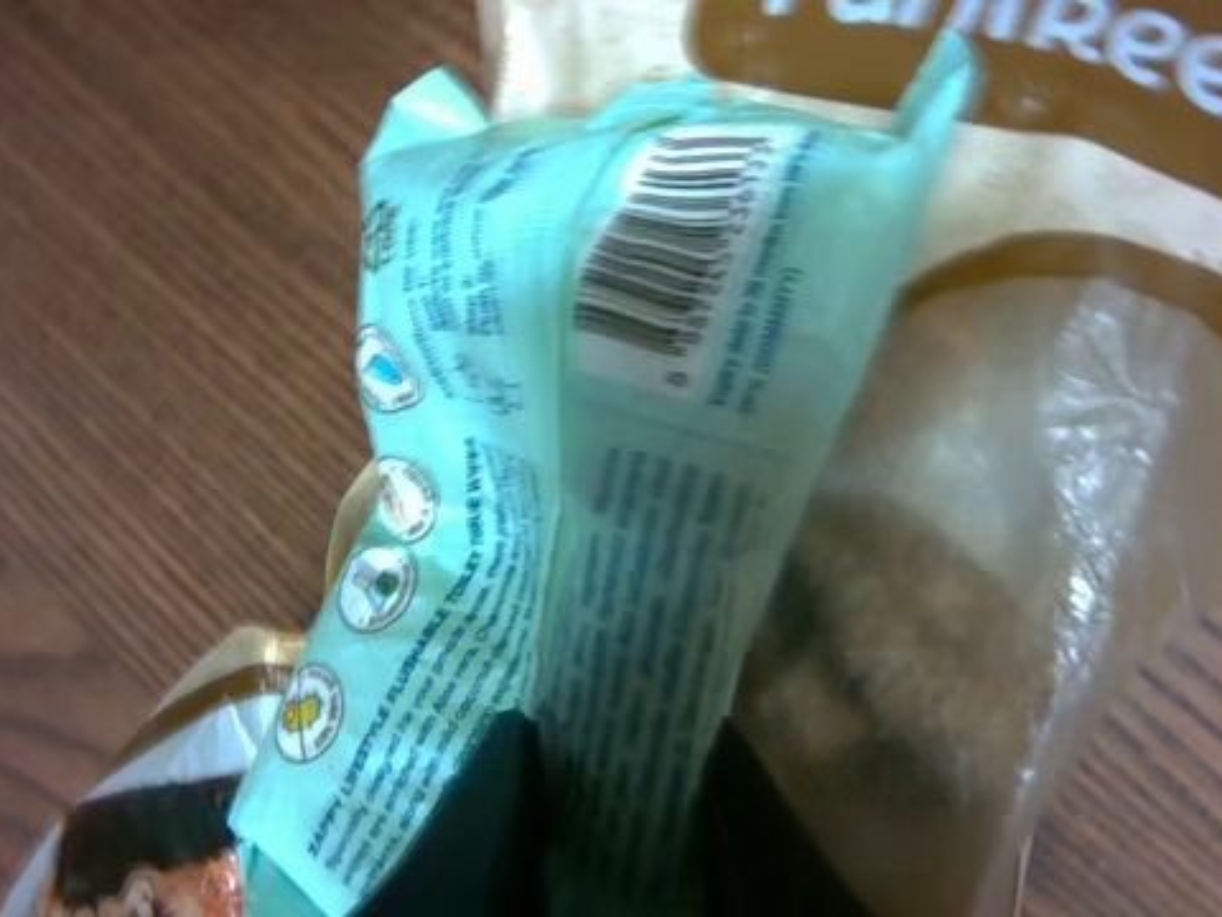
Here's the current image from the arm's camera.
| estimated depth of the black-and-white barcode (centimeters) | 8 |
